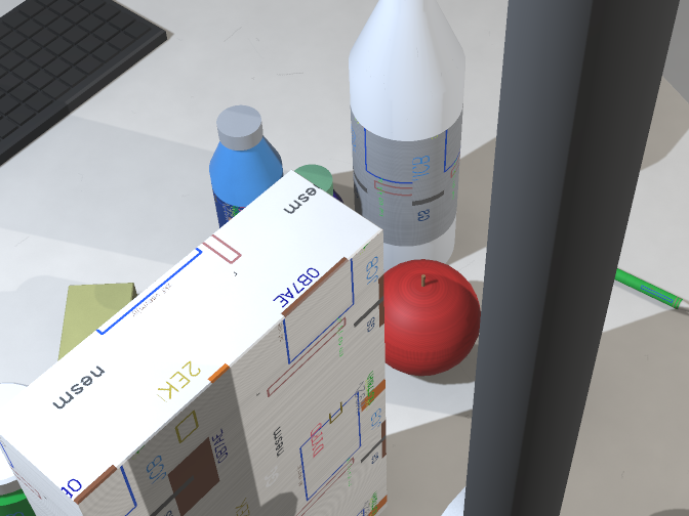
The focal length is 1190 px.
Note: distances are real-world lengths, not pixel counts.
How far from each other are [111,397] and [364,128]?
0.34 metres

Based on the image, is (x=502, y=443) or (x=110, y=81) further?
(x=110, y=81)

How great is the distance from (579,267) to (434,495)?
1.480 feet

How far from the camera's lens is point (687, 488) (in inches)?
30.62

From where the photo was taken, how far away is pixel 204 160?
0.97 metres

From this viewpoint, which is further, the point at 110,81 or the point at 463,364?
the point at 110,81

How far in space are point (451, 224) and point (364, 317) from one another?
297 mm

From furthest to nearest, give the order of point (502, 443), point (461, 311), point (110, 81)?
1. point (110, 81)
2. point (461, 311)
3. point (502, 443)

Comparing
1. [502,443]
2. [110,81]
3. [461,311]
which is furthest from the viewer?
[110,81]

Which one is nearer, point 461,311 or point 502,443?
point 502,443

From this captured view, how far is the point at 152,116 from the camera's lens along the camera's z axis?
100.8 cm

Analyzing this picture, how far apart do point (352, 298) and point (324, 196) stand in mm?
50

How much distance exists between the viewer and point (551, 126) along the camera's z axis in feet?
1.03

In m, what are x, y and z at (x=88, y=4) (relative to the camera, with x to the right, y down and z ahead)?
(-0.229, -0.228, 1.074)

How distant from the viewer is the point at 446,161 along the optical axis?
805 millimetres

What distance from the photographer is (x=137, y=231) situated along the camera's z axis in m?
0.93

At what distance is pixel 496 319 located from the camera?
397 mm

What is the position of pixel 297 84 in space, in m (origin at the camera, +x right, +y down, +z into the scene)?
(-0.040, -0.150, 1.026)

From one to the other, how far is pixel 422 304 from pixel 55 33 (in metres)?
0.47

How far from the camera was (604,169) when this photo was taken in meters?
0.32

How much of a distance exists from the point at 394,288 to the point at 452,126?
0.377ft

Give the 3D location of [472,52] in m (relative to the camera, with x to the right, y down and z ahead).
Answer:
(0.112, -0.181, 1.044)

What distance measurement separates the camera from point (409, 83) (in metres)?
0.74
